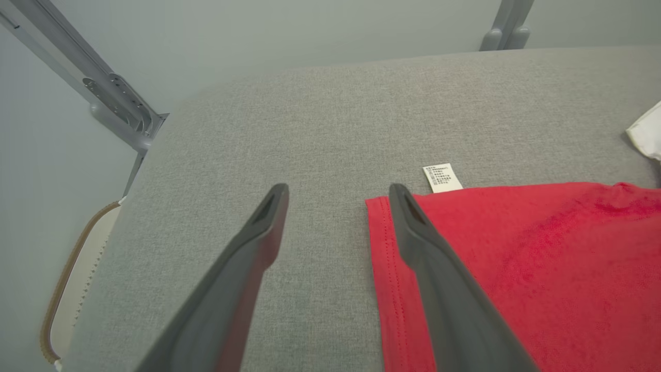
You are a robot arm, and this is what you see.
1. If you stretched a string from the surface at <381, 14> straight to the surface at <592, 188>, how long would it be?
51.4 centimeters or so.
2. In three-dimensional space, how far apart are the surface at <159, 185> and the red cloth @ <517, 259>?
Approximately 35.3 centimeters.
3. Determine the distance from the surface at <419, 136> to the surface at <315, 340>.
roughly 20.7 centimeters
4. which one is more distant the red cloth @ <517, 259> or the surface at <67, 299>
Looks like the surface at <67, 299>.
